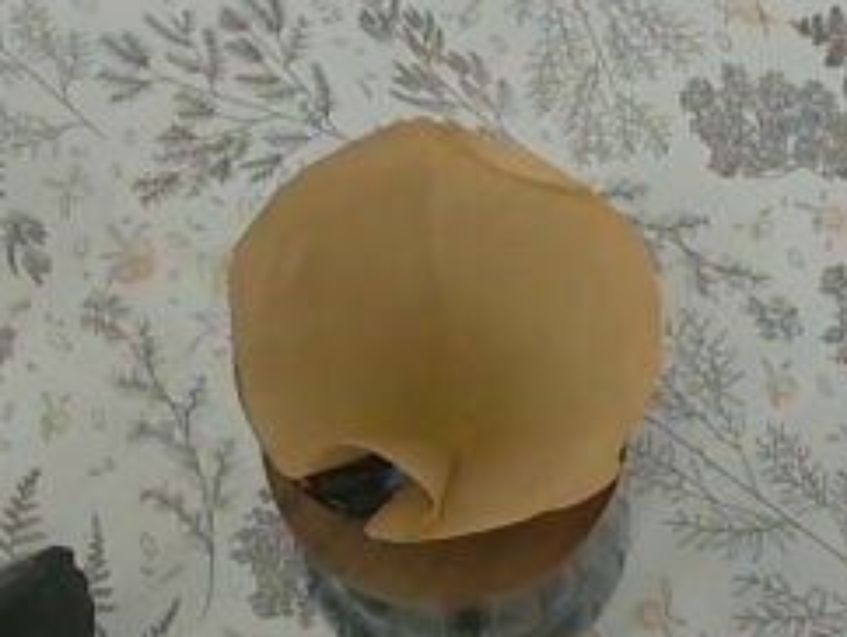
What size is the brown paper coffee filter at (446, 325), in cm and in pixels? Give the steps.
Real size ≈ 9.6 cm
Opposite edges: (241, 377), (651, 274)
Size in the image = √((651 − 241)² + (377 − 274)²) = 423 px
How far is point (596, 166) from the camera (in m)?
0.53
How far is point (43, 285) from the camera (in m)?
0.51
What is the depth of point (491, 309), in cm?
34.6
